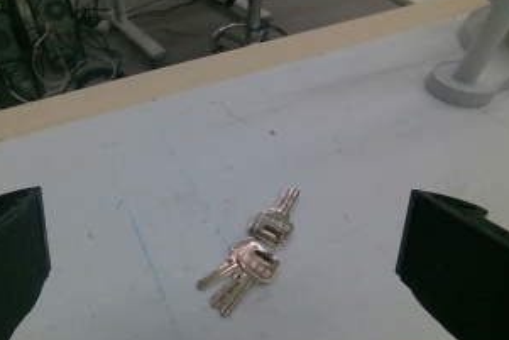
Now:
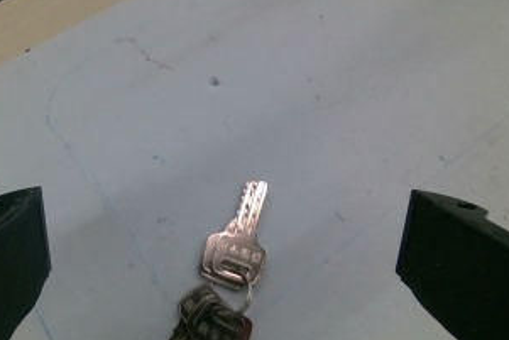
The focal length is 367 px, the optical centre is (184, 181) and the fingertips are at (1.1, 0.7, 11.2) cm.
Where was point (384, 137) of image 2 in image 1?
[384, 178]
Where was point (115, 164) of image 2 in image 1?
[201, 167]
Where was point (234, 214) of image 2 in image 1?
[275, 203]
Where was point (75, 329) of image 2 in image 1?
[162, 249]
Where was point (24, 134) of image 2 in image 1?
[145, 142]
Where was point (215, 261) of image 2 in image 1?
[259, 225]
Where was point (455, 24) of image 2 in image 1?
[441, 124]
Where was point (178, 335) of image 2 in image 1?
[229, 263]
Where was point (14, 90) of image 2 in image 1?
[142, 118]
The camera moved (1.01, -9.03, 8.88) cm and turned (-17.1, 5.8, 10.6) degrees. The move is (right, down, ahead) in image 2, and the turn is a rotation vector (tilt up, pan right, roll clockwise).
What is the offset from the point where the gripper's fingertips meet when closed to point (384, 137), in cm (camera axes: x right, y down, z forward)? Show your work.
In image 1: (384, 178)
Lens distortion: small
Without the rotation = (384, 178) rotated by (17.1, -5.8, -10.6) degrees = (335, 33)
Disparity in y = 33 - 137 = -104 px
Pixels from centre = 33 - 181 = -148 px
Depth = (focal length * move down - pixels from centre * move ahead) / disparity = (367 * (-9.03) - (-148) * 8.88) / (-104) = (-3314.01 - (-1314.24)) / (-104) = -1999.77 / (-104) = 19.2 cm
Right of the camera = (x - centre x) * depth / focal length = (384 - 184) * 19.2 / 367 = 10.5 cm
Down from the camera = (y - centre y) * depth / focal length = (137 - 181) * 19.2 / 367 = -2.3 cm
From the fingertips = (right, down, depth) - fingertips = (10.5, -2.3, 19.2) - (1.1, 0.7, 11.2) = (9.4, -3.0, 8.0) cm
Between the fingers? no
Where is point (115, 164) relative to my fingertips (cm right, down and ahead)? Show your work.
In image 1: (201, 167)
Lens distortion: small
Without the rotation = (201, 167) rotated by (17.1, -5.8, -10.6) degrees = (150, 54)
Disparity in y = 54 - 164 = -110 px
Pixels from centre = 54 - 181 = -127 px
Depth = (focal length * move down - pixels from centre * move ahead) / disparity = (367 * (-9.03) - (-127) * 8.88) / (-110) = (-3314.01 - (-1127.76)) / (-110) = -2186.25 / (-110) = 19.9 cm
Right of the camera = (x - centre x) * depth / focal length = (115 - 184) * 19.9 / 367 = -3.7 cm
Down from the camera = (y - centre y) * depth / focal length = (164 - 181) * 19.9 / 367 = -0.9 cm
From the fingertips = (right, down, depth) - fingertips = (-3.7, -0.9, 19.9) - (1.1, 0.7, 11.2) = (-4.8, -1.6, 8.7) cm
Between the fingers? no
